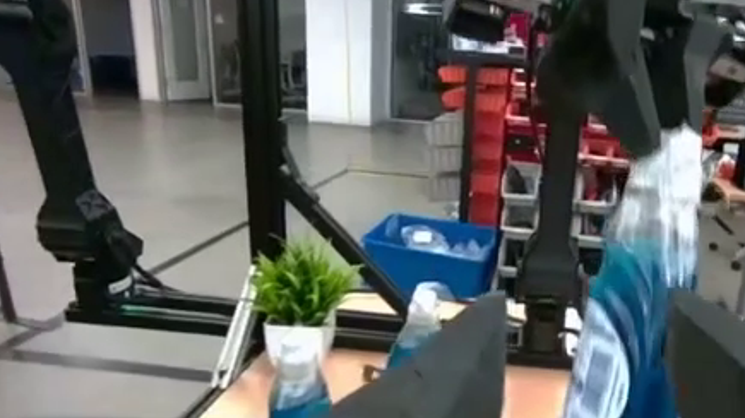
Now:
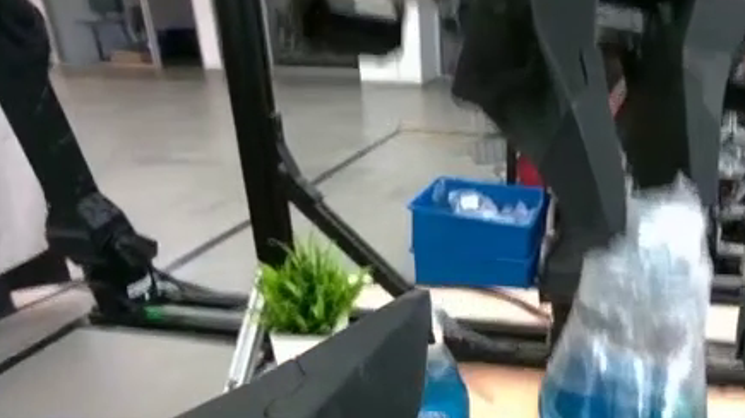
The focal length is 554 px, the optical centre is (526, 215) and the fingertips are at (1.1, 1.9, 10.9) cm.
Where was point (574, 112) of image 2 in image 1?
[629, 77]
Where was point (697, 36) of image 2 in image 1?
[693, 46]
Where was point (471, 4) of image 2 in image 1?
[566, 14]
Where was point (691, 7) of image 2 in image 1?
[690, 29]
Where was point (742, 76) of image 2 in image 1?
[710, 76]
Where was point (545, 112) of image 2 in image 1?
[607, 78]
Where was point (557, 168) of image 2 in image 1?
[615, 111]
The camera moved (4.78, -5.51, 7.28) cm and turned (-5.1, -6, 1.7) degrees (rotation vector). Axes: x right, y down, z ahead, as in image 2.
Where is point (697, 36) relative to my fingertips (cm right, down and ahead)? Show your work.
Same point in image 1: (693, 46)
Lens distortion: small
With the camera's turn undone = (693, 46) rotated by (5.1, 6, -1.7) degrees = (759, -24)
Parallax in x = 759 − 697 = 62 px
Pixels from centre = 759 − 526 = 233 px
Depth = (focal length × move right − pixels from centre × move ahead) ÷ parallax = (554 × 4.78 − 233 × 7.28) ÷ 62 = (2648.12 − 1696.24) ÷ 62 = 951.88 ÷ 62 = 15.4 cm
Right of the camera = (x − centre x) × depth ÷ focal length = (697 − 526) × 15.4 ÷ 554 = 4.8 cm
Down from the camera = (y − centre y) × depth ÷ focal length = (36 − 215) × 15.4 ÷ 554 = -5.0 cm
From the fingertips = (right, down, depth) − fingertips = (4.8, -5.0, 15.4) − (1.1, 1.9, 10.9) = (3.7, -6.9, 4.5) cm
Would the fingertips close on that exact spot? no
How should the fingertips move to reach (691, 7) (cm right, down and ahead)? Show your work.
Same point in image 1: (690, 29)
Lens distortion: small
With the camera's turn undone = (690, 29) rotated by (5.1, 6, -1.7) degrees = (756, -42)
Parallax in x = 756 − 691 = 65 px
Pixels from centre = 756 − 526 = 230 px
Depth = (focal length × move right − pixels from centre × move ahead) ÷ parallax = (554 × 4.78 − 230 × 7.28) ÷ 65 = (2648.12 − 1674.4) ÷ 65 = 973.72 ÷ 65 = 15.0 cm
Right of the camera = (x − centre x) × depth ÷ focal length = (691 − 526) × 15.0 ÷ 554 = 4.5 cm
Down from the camera = (y − centre y) × depth ÷ focal length = (7 − 215) × 15.0 ÷ 554 = -5.6 cm
From the fingertips = (right, down, depth) − fingertips = (4.5, -5.6, 15.0) − (1.1, 1.9, 10.9) = (3.4, -7.5, 4.1) cm
Would the fingertips close on that exact spot? no
